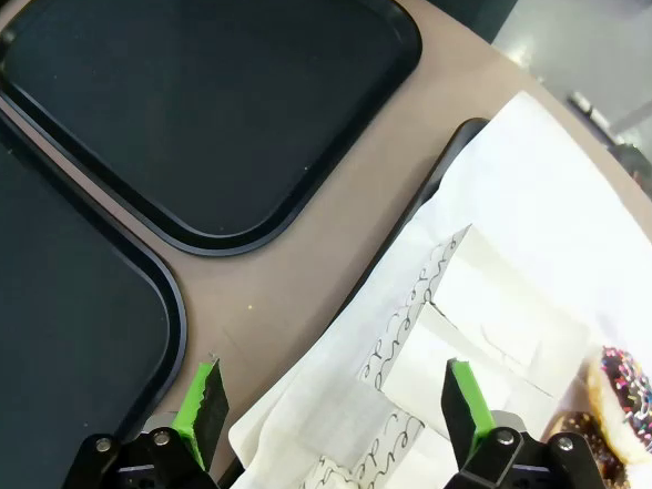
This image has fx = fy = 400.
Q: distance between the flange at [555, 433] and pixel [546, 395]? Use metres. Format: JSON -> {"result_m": null}
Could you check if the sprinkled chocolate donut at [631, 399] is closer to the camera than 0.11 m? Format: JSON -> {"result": false}
